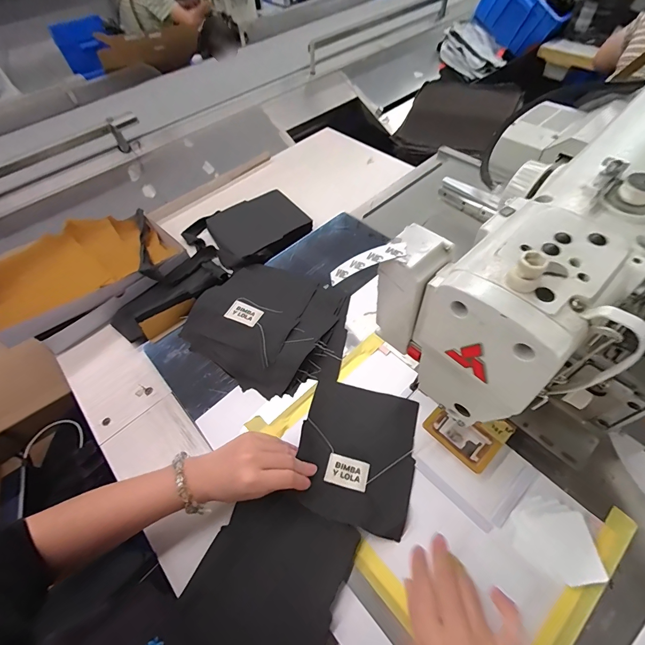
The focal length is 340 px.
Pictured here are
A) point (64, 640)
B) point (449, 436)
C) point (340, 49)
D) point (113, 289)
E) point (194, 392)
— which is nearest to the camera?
point (64, 640)

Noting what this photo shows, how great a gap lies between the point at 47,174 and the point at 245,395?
912 millimetres

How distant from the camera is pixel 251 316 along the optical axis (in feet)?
1.660

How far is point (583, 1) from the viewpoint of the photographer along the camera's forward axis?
4.389 ft

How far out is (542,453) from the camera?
41.3cm

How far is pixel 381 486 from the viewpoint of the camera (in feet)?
1.294

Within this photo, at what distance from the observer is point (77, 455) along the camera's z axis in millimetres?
661

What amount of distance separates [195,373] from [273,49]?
158.1 cm

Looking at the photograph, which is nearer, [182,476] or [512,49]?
[182,476]

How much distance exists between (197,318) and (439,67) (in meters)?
1.579

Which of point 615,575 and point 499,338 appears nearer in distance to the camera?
point 499,338

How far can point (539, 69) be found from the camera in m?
1.440

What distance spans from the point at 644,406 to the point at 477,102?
0.924 metres

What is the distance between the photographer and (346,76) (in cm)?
132.5

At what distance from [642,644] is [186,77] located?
1704 millimetres

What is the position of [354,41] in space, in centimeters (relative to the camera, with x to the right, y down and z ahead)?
(12.6, -111.8, 135.4)

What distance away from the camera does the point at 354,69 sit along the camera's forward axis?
1.350 m

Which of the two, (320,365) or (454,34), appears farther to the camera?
(454,34)

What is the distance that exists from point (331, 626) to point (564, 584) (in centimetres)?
23.3

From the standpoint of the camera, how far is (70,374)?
0.553 metres

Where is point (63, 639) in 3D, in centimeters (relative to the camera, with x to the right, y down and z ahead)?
(-16.4, 20.0, 21.5)

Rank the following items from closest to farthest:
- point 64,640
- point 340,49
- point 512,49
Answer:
point 64,640
point 340,49
point 512,49

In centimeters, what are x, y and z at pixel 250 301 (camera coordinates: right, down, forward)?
(-11.2, -3.2, 53.3)
